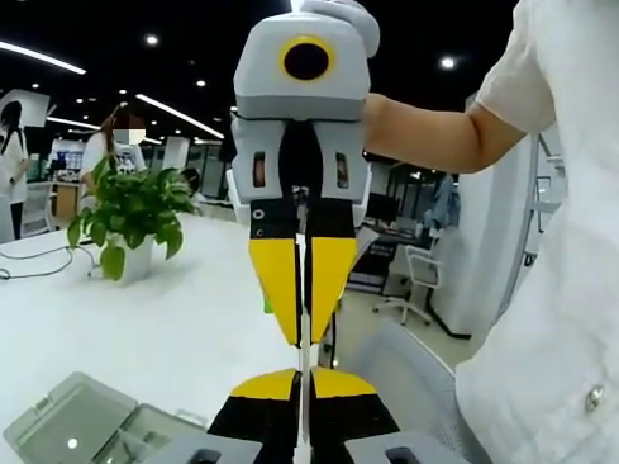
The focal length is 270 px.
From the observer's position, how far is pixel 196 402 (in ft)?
0.907

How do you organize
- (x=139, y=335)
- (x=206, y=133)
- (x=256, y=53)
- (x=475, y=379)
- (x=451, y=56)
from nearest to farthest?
1. (x=256, y=53)
2. (x=475, y=379)
3. (x=139, y=335)
4. (x=451, y=56)
5. (x=206, y=133)

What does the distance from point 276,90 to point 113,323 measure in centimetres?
49.8

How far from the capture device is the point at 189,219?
163.4 centimetres

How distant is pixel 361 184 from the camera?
0.139m

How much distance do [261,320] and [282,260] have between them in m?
0.483

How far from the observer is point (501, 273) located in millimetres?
1751

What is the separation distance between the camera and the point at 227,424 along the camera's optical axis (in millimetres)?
60

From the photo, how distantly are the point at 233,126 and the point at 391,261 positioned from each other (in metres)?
2.897

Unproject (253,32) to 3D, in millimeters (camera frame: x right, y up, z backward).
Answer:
(-27, 102, -106)

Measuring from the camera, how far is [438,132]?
0.269m

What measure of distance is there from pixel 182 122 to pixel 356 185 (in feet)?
18.605

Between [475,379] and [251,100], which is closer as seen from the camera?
[251,100]

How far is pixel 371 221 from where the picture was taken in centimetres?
335.6

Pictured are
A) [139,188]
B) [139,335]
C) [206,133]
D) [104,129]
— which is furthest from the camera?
[206,133]

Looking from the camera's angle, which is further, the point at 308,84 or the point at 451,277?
the point at 451,277

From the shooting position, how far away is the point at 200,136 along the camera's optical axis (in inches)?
187.19

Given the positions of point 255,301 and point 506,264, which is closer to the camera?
point 255,301

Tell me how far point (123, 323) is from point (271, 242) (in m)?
0.464

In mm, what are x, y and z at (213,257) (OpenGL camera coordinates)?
(-352, -92, -928)

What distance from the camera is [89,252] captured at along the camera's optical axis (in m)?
0.662

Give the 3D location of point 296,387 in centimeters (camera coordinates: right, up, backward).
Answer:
(-0.4, -5.7, -8.7)
